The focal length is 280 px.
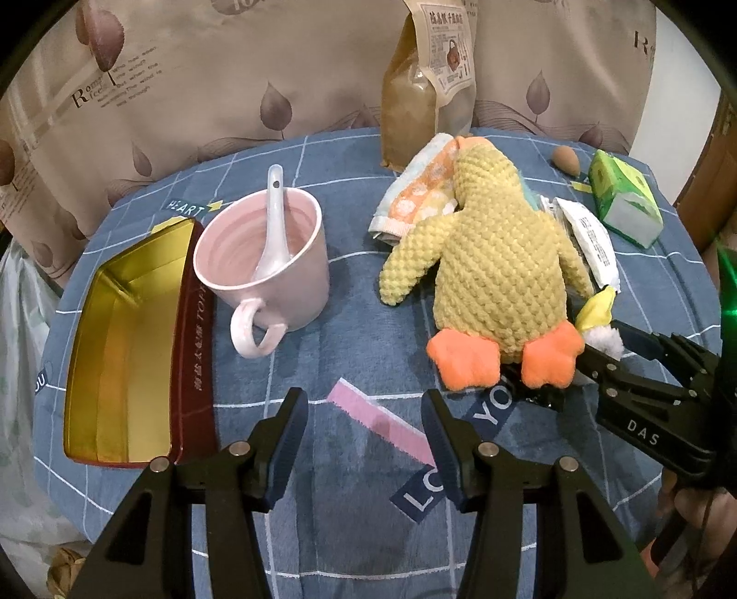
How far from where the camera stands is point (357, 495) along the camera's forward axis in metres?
0.153

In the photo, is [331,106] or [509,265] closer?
[509,265]

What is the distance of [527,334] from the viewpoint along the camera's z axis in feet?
0.460

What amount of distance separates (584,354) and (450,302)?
97mm

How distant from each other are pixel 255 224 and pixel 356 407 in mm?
160

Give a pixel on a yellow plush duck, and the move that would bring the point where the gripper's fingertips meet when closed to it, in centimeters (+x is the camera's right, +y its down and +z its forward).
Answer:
(493, 276), offset (7.3, -5.8, 1.5)

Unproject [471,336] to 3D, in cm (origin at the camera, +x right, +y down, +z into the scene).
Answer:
(6.3, 1.1, 15.5)

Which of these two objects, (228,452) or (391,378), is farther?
(391,378)

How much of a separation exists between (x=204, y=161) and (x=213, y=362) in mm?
406

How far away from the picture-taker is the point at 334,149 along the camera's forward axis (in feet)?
1.145

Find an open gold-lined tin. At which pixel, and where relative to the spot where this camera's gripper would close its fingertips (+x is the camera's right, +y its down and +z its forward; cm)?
(125, 346), offset (-26.6, -0.3, 10.1)

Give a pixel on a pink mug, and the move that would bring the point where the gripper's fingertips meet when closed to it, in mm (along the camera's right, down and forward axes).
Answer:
(301, 285), offset (-39, -55, 45)

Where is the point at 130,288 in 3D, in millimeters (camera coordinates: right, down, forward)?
(-297, -37, 268)

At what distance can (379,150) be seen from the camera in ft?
1.107

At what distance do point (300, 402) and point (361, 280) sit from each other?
0.139 meters

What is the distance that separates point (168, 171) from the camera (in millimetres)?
393

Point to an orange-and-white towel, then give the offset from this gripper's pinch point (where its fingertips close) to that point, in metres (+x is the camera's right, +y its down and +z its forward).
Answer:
(419, 193), offset (0.047, -0.137, 0.084)

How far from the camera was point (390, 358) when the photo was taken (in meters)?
0.196

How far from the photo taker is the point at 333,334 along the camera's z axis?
211 mm

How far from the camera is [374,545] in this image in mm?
134

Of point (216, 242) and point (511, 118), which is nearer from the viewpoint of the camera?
point (216, 242)
